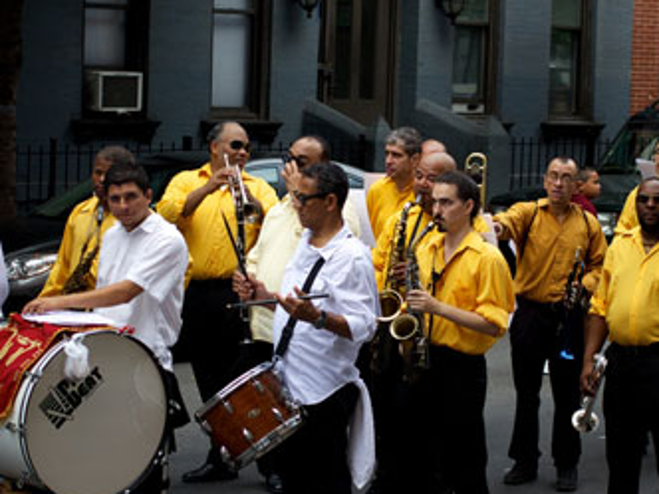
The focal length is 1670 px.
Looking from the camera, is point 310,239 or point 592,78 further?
point 592,78

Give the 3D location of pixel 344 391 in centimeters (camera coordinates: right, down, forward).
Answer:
(7, 64, 733)

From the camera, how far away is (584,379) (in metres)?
8.48

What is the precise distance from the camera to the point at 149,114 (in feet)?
67.8

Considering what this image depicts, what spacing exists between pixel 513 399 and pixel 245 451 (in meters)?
5.85

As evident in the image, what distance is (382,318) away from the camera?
7.75 meters

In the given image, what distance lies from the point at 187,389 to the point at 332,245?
5527 mm

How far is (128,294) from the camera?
7.66 meters

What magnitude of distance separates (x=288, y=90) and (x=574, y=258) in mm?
12265

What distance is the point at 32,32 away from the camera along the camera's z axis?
19.7 meters

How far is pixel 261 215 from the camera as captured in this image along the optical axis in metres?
9.41

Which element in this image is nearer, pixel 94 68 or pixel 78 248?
pixel 78 248

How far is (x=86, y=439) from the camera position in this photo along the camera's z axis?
6.86 metres

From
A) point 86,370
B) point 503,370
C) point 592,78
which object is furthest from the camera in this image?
point 592,78

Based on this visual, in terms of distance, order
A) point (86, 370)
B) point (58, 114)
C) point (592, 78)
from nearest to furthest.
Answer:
1. point (86, 370)
2. point (58, 114)
3. point (592, 78)

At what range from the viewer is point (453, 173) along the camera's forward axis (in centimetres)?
815

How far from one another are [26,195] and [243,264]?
1211cm

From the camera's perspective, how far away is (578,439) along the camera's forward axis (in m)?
9.89

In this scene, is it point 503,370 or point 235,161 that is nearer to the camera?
point 235,161

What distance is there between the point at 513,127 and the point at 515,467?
14.6 metres

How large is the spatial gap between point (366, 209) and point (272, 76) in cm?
1228

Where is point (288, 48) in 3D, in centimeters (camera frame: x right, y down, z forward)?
(-53, -259, 2175)

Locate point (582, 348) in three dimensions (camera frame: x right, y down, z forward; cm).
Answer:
(153, 61, 1007)
